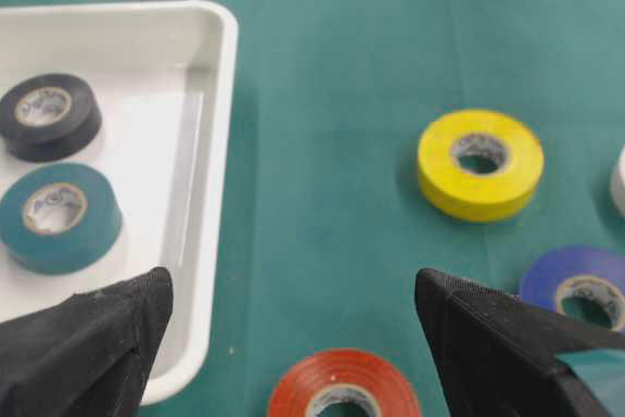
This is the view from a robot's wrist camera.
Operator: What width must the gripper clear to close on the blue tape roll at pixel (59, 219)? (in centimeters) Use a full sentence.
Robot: The blue tape roll at pixel (59, 219) is roughly 6.9 centimeters across.
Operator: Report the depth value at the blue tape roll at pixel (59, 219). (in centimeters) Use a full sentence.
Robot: The estimated depth of the blue tape roll at pixel (59, 219) from the camera is 42.8 centimeters.
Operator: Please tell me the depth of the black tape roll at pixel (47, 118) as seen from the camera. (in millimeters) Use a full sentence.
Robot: The z-distance from the camera to the black tape roll at pixel (47, 118) is 467 millimeters.
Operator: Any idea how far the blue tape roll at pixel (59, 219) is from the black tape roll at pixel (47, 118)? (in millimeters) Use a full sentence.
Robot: Going straight from the blue tape roll at pixel (59, 219) to the black tape roll at pixel (47, 118) covers 83 millimeters.
